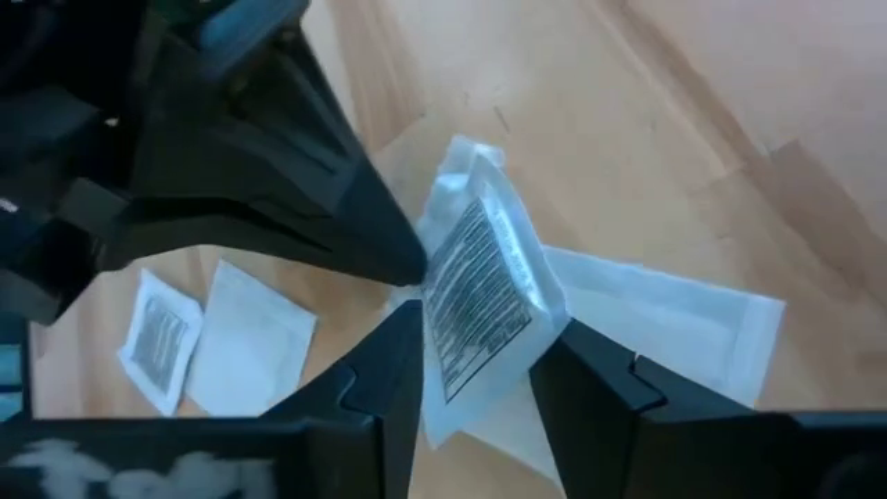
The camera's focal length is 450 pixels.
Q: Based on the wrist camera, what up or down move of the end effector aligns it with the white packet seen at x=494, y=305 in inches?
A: 0.4 in up
